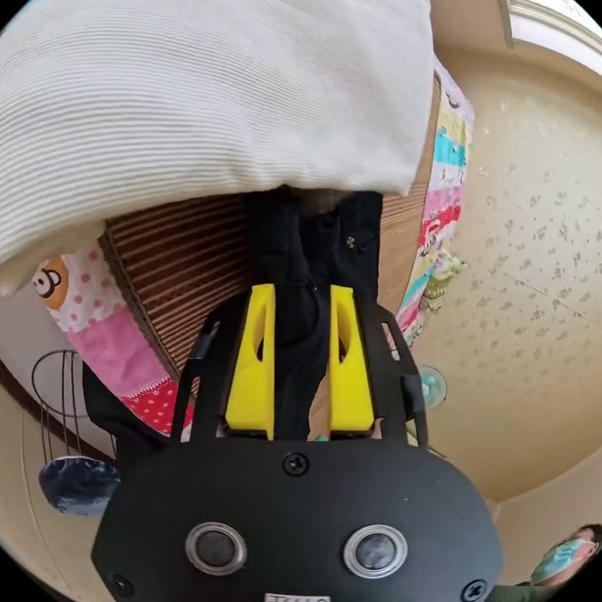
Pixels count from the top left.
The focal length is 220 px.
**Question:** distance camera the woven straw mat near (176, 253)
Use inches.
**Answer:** 7.8 in

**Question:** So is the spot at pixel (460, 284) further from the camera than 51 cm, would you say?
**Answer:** yes

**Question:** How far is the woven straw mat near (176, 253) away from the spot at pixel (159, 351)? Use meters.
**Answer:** 0.115 m

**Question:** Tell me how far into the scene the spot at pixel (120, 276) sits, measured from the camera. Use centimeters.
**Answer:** 16.5 cm

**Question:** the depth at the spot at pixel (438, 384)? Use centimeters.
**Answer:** 142.6 cm

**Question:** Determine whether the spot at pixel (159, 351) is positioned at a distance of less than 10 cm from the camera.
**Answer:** no

